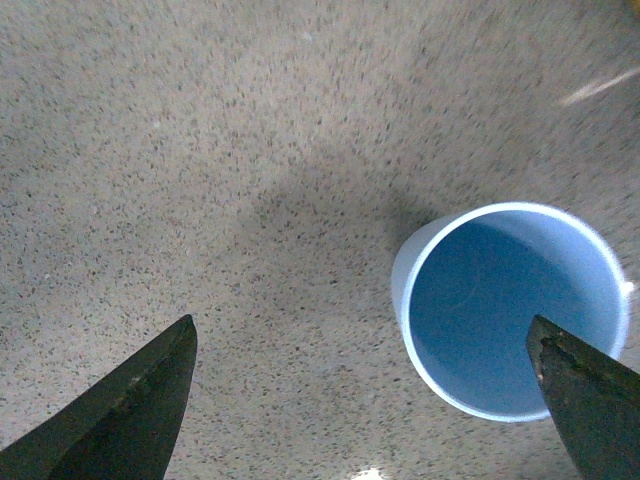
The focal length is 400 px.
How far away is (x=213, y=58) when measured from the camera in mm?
251

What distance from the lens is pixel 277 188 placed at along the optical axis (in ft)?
0.811

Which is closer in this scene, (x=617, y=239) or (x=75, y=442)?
(x=75, y=442)

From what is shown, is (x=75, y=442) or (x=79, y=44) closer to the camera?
(x=75, y=442)

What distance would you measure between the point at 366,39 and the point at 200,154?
125mm

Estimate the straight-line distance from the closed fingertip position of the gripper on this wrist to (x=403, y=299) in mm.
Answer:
47

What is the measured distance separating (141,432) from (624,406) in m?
0.089

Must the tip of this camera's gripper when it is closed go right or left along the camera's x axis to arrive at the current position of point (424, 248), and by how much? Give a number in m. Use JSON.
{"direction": "right", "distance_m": 0.028}

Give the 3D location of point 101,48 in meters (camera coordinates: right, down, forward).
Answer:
(-0.142, -0.128, 0.257)

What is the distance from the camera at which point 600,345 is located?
13.4 cm

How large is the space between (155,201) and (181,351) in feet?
0.608

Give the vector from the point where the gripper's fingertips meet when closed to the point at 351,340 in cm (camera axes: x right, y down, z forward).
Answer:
(1.1, 3.6, 14.3)

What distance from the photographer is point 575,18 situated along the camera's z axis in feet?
0.766

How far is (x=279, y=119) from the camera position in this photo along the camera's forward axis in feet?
0.813

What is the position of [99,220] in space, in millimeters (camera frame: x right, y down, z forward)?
(-142, -16, 256)

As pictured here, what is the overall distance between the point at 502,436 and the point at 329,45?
26.1 cm

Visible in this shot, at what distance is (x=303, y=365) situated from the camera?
9.71 inches

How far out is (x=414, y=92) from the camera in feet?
0.788

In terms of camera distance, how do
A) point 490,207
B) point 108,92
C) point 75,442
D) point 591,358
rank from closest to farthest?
point 75,442 < point 591,358 < point 490,207 < point 108,92

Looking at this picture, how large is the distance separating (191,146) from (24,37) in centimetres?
13.5

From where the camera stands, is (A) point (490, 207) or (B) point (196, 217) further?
(B) point (196, 217)

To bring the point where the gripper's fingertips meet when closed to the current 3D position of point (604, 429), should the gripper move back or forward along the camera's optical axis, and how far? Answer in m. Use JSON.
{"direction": "back", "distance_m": 0.026}

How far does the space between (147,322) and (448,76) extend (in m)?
0.241

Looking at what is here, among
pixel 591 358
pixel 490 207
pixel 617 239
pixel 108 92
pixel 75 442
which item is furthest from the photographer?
pixel 108 92

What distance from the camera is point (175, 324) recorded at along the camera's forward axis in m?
0.095

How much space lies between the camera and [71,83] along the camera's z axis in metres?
0.258

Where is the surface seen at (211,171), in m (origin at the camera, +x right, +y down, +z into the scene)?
(-0.068, -0.047, 0.250)
